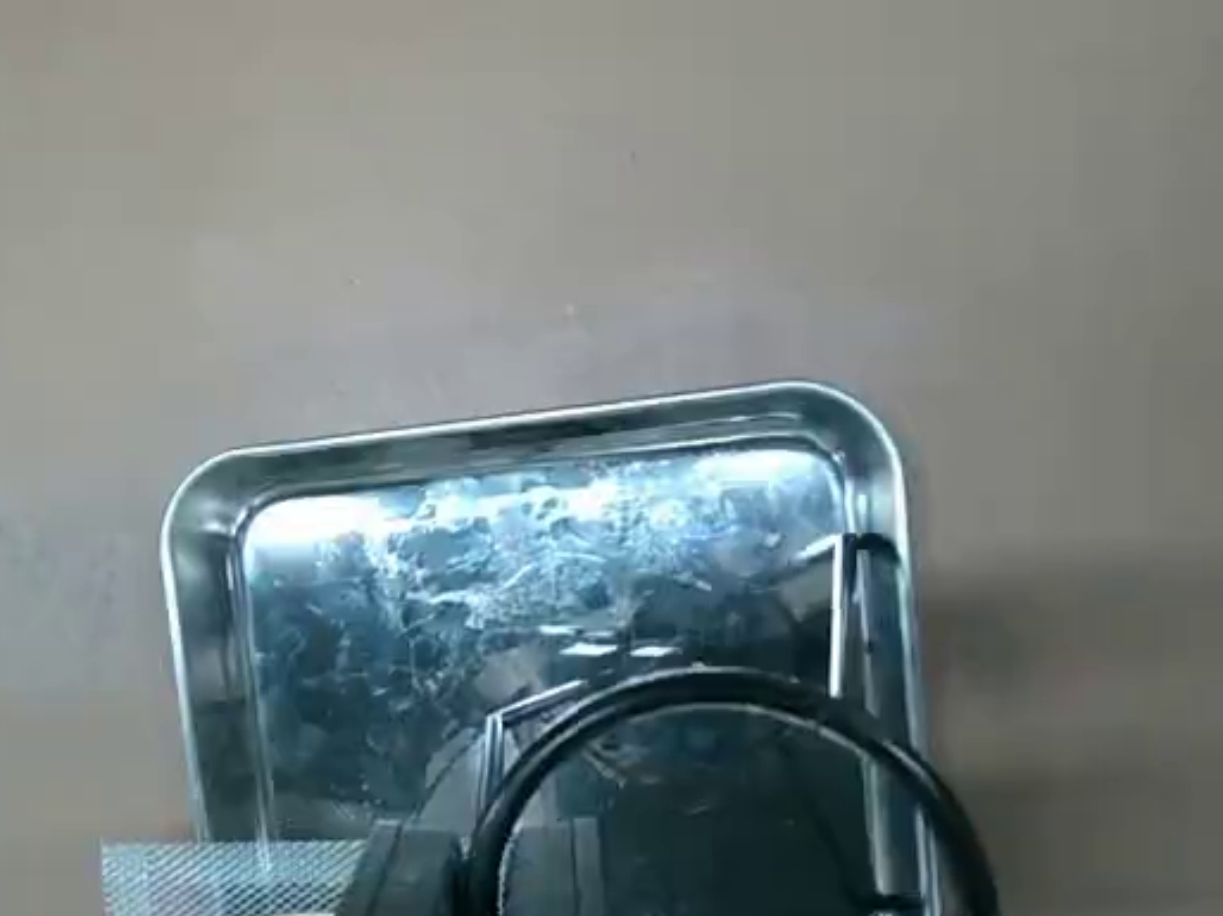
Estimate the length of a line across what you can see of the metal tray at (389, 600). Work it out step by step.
Actual size: about 20.6 cm
Opposite edges: (174, 658), (911, 567)
Size in the image = sqrt((911 - 174)^2 + (658 - 567)^2) = 743 px
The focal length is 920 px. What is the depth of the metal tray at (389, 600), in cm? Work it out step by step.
Depth = focal length * actual size / size in the image = 920 * 20.6 / 743 = 25.5 cm
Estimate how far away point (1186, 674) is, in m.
0.24
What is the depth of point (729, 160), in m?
0.25
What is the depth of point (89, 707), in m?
0.29
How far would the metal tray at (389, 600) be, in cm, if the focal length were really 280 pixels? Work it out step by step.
Depth = focal length * actual size / size in the image = 280 * 20.6 / 743 = 7.8 cm
